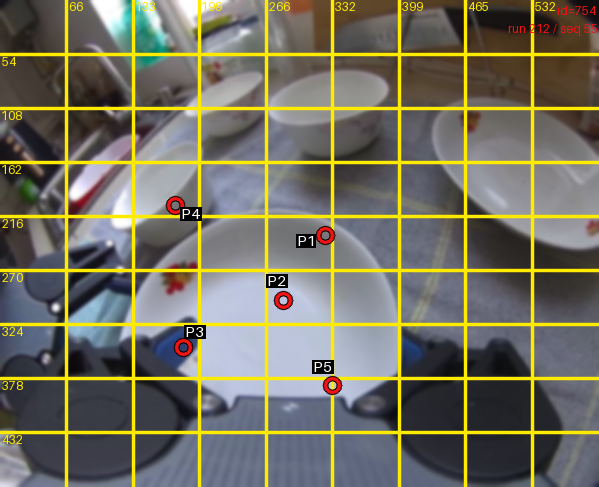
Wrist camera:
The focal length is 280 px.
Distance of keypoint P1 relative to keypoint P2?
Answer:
I get 0.047 meters.
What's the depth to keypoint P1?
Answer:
I'd estimate 0.148 meters.
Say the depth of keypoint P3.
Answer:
Depth: 0.113 meters.
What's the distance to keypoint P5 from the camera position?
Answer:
Maybe 0.128 meters.
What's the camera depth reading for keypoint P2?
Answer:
Roughly 0.163 meters from the viewpoint.
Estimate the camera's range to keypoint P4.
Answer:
That's 0.200 meters.
